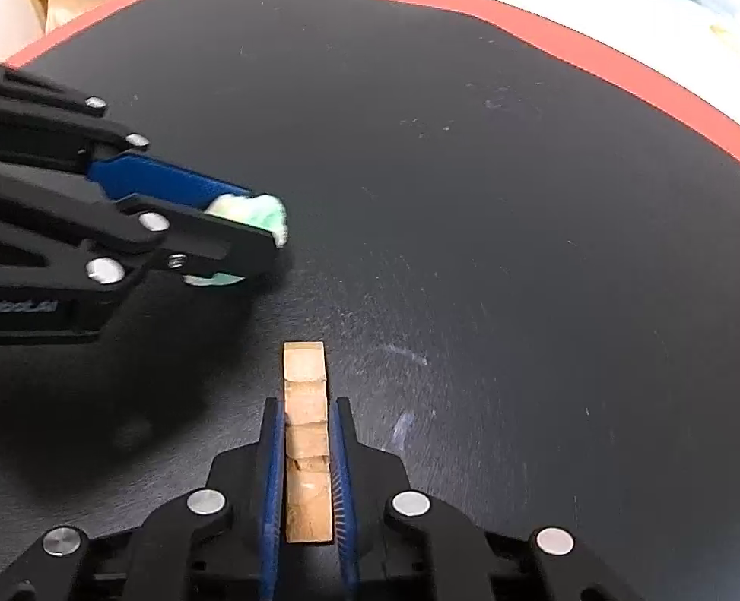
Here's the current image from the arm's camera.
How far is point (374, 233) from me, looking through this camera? About 18 cm
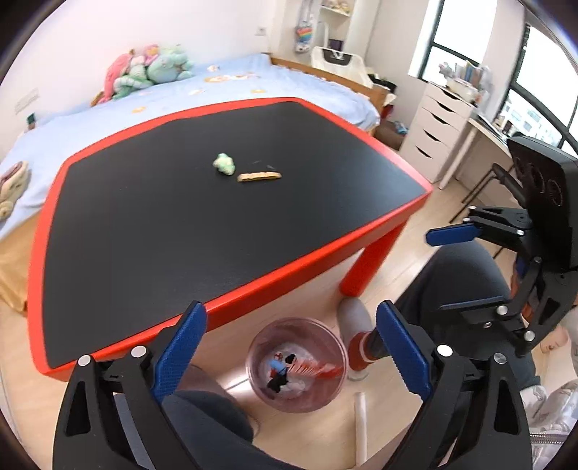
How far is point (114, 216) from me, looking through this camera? About 23 cm
